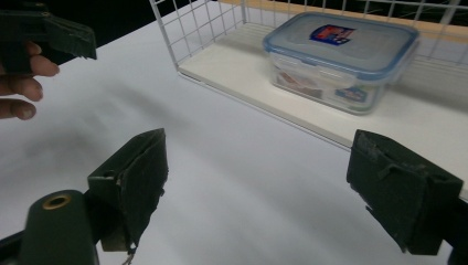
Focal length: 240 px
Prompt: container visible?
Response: yes

